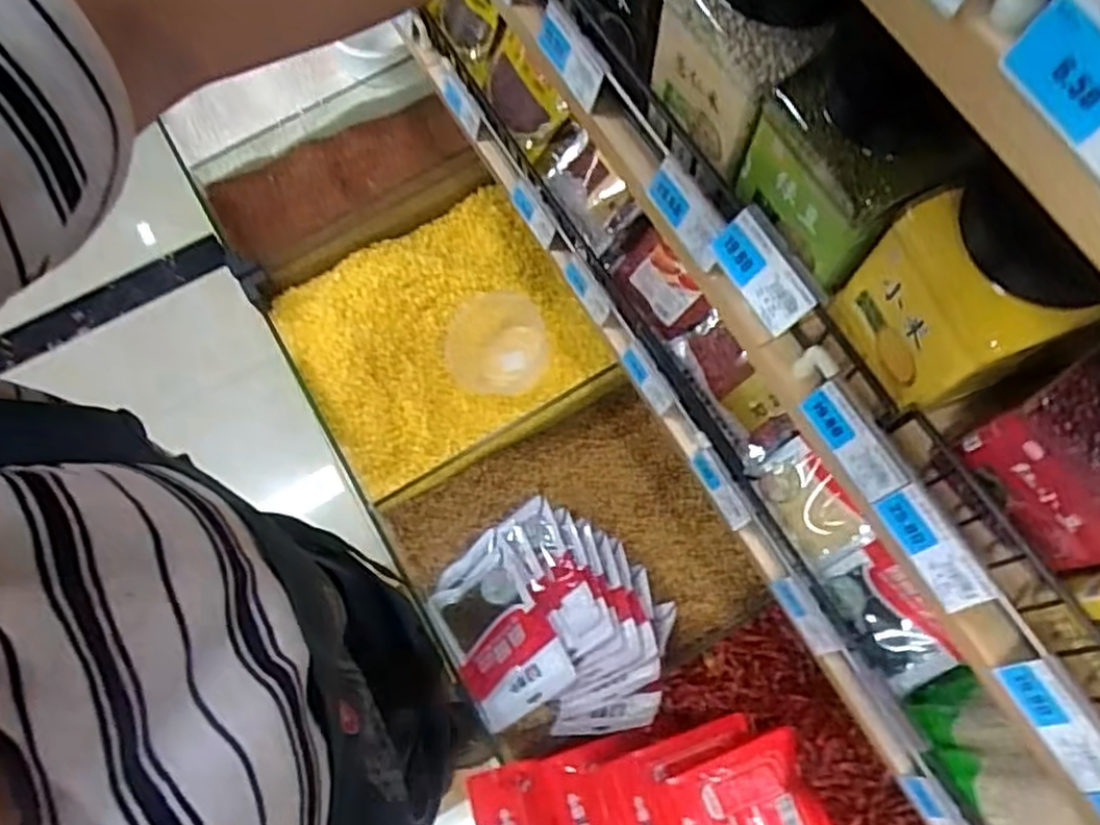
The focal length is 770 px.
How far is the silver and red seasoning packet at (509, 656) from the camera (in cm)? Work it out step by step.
Edge pixels: (469, 695), (558, 634)
Actual size ≈ 14.5 cm
Size in the image = √((558 − 469)² + (695 − 634)²) = 108 px
Depth = focal length × actual size / size in the image = 770 × 14.5 / 108 = 103.4 cm
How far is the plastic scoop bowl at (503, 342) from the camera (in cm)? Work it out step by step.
Edge pixels: (443, 344), (549, 344)
Actual size ≈ 16.3 cm
Size in the image = 549 − 443 = 106 px
Depth = focal length × actual size / size in the image = 770 × 16.3 / 106 = 118.4 cm
